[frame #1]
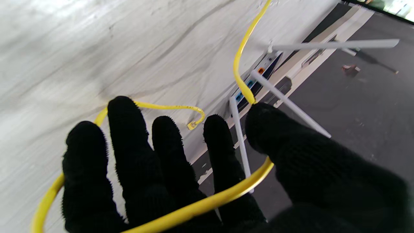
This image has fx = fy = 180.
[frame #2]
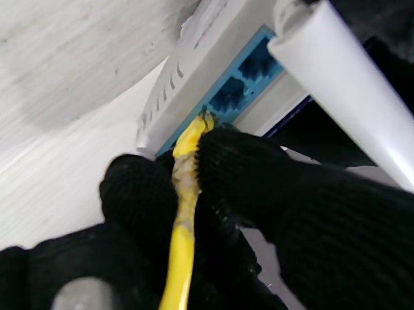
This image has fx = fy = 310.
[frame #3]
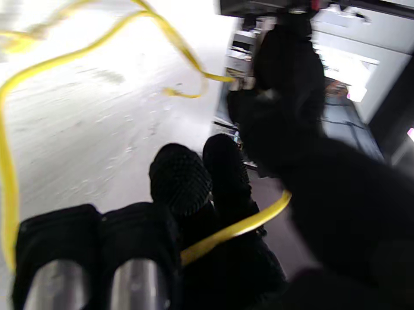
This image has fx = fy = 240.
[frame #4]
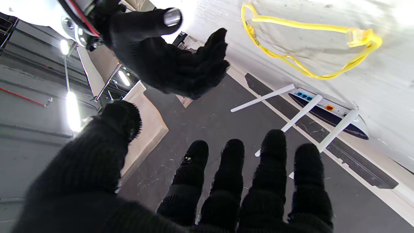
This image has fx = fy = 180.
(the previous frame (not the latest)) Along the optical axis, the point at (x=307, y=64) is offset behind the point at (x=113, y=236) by 5.8 in.
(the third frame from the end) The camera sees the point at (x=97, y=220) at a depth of 13.7 in.
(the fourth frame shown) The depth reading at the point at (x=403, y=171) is 17.9 in.
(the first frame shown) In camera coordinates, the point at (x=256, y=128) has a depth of 3.2 in.
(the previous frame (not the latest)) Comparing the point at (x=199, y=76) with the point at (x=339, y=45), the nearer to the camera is the point at (x=199, y=76).
